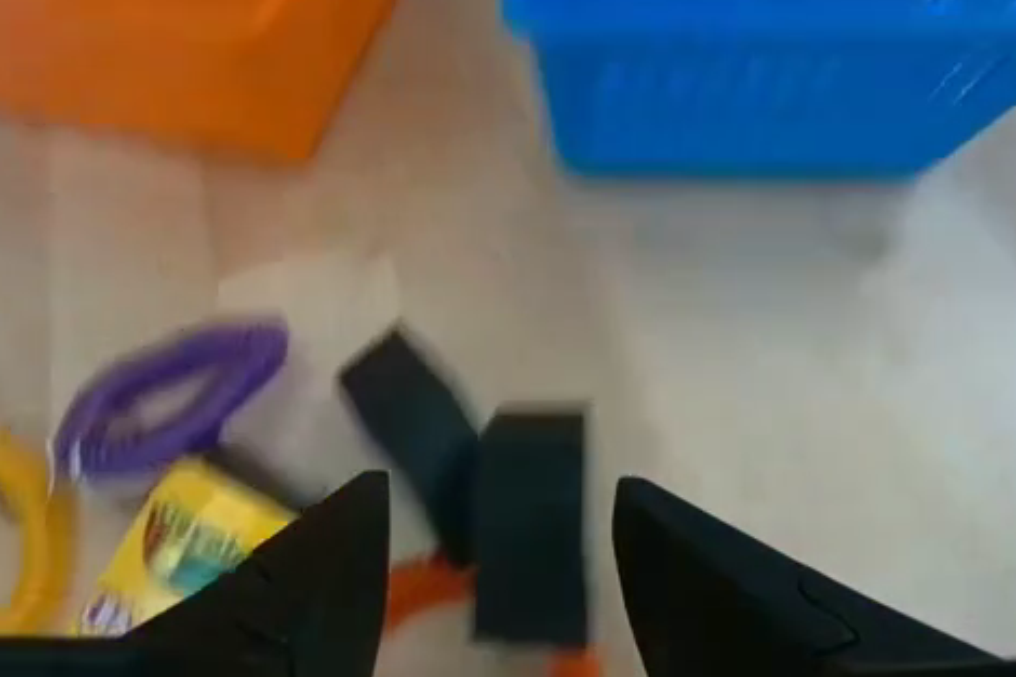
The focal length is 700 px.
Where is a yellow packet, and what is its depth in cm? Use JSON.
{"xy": [206, 518], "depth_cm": 14.0}
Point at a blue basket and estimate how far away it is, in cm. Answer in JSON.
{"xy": [736, 81], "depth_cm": 13.6}
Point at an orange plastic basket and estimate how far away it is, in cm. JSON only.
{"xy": [193, 63], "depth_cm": 16.4}
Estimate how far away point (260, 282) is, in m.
0.188
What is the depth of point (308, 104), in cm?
19.4
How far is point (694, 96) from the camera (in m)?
0.142
